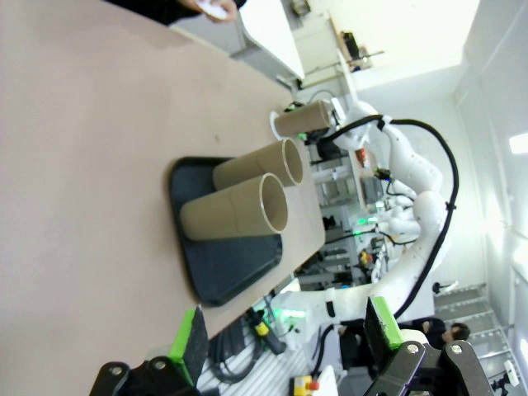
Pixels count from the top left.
Judging from the image, the tan cup seen at x=250, y=208 is about 16.7 cm long.
The camera's distance to the tan cup seen at x=250, y=208 comes out to 39.2 cm.
The physical width of the tan cup seen at x=250, y=208 comes out to 7.1 cm.
